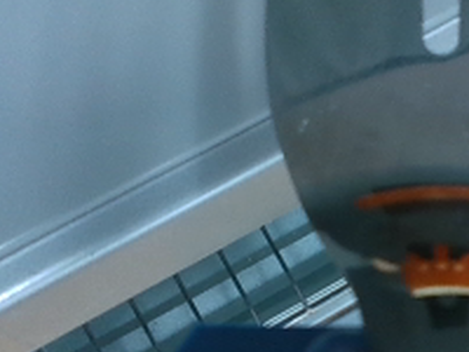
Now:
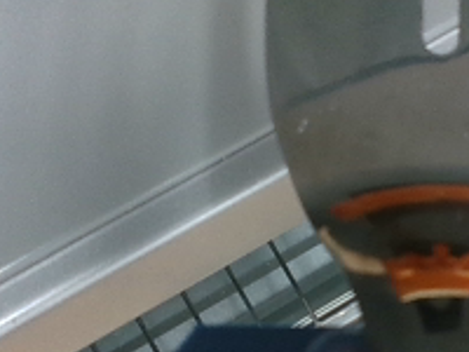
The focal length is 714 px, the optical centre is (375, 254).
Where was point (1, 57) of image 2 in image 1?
[79, 1]
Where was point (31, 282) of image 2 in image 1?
[109, 219]
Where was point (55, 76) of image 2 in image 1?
[132, 20]
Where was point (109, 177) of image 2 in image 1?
[184, 119]
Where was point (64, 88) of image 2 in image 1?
[141, 32]
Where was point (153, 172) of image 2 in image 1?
[227, 115]
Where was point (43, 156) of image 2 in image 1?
[121, 97]
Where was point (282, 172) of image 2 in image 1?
hidden
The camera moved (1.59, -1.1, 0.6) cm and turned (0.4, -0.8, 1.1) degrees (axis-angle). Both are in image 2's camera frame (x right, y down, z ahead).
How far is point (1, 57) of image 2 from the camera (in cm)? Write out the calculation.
In image 1: (79, 1)
Lens distortion: small
With the camera's turn undone = (79, 1) rotated by (-0.4, 0.8, -1.1) degrees = (87, 14)
Disparity in x = 87 - 1 = 86 px
Pixels from centre = 87 - 375 = -288 px
Depth = (focal length * move right - pixels from centre * move ahead) / disparity = (714 * 1.59 - (-288) * 0.6) / 86 = (1135.26 - (-172.8)) / 86 = 1308.06 / 86 = 15.2 cm
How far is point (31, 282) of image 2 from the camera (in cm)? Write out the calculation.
In image 1: (109, 219)
Lens distortion: small
With the camera's turn undone = (109, 219) rotated by (-0.4, 0.8, -1.1) degrees = (120, 229)
Disparity in x = 120 - 31 = 89 px
Pixels from centre = 120 - 375 = -255 px
Depth = (focal length * move right - pixels from centre * move ahead) / disparity = (714 * 1.59 - (-255) * 0.6) / 89 = (1135.26 - (-153)) / 89 = 1288.26 / 89 = 14.5 cm
